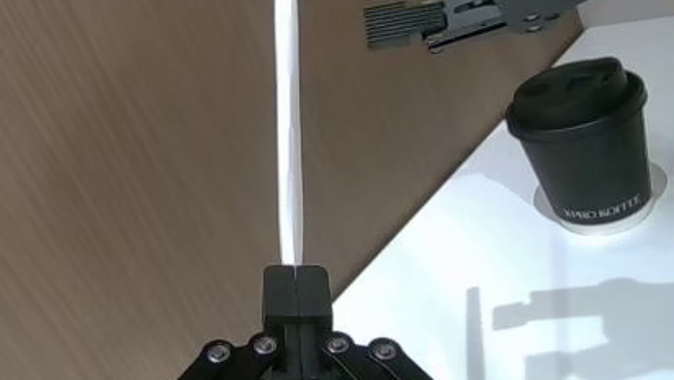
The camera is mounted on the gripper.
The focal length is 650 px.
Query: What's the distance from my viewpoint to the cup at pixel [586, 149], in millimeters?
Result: Roughly 411 mm
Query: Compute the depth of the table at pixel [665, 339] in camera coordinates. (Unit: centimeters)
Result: Roughly 35.1 cm
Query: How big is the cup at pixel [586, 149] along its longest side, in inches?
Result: Roughly 4.5 in
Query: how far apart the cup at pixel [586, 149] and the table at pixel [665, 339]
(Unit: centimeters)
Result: Roughly 12.1 cm
